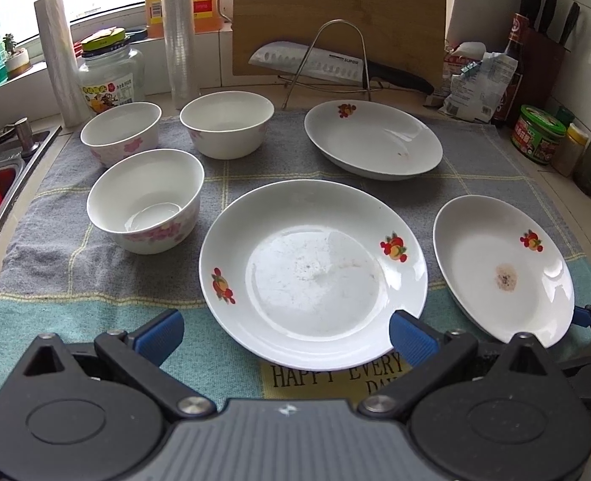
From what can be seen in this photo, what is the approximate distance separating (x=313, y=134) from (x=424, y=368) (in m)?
0.333

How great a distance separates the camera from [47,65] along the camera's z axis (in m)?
0.333

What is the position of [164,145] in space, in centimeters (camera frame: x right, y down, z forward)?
(-17.1, -12.4, 37.5)

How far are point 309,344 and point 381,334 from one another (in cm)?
5.3

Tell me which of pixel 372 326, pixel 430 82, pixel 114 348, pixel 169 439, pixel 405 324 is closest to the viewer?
pixel 169 439

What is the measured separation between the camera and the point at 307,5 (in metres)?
0.373

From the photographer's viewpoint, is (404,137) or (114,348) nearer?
(114,348)

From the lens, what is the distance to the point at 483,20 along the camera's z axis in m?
0.435

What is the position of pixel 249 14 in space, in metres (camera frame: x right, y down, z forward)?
(-0.065, -0.329, 0.371)

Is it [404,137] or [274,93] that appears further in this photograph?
[274,93]

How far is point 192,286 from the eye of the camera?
25.4 centimetres

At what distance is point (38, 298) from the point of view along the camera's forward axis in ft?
0.736

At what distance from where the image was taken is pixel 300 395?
0.205 metres

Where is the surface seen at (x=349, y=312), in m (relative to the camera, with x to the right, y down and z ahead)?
(0.042, 0.057, 0.244)

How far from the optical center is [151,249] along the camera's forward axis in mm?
246

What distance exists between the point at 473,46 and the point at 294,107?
0.385 meters

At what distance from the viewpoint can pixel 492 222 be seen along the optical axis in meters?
0.309

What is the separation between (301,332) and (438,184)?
0.858 feet

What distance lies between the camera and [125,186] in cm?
27.5

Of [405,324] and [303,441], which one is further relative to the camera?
[405,324]

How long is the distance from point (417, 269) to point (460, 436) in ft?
0.700

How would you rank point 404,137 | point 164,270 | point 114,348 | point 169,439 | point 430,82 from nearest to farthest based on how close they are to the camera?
point 169,439, point 114,348, point 164,270, point 404,137, point 430,82

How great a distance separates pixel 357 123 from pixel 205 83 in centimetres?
28.5
